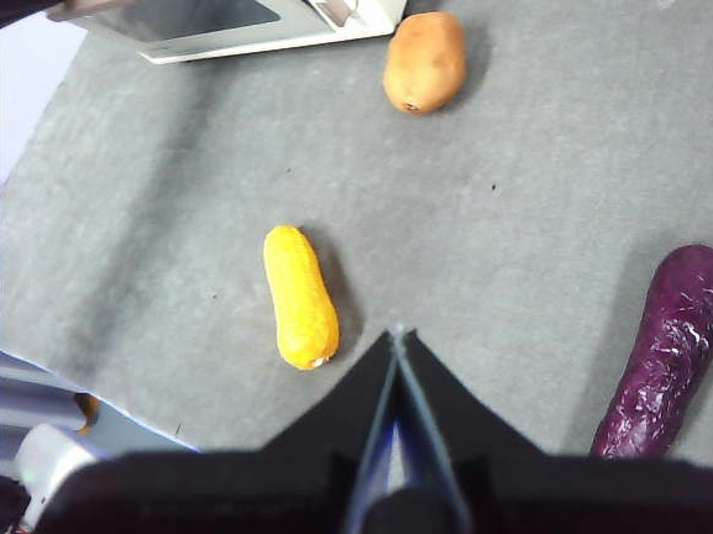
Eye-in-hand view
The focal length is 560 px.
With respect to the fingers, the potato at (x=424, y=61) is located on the right.
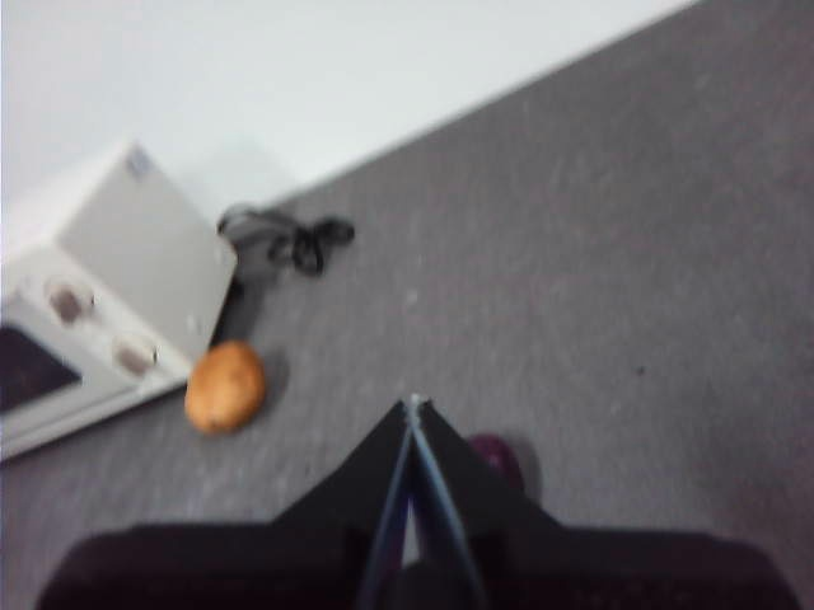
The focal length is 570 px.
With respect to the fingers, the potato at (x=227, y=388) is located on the left.
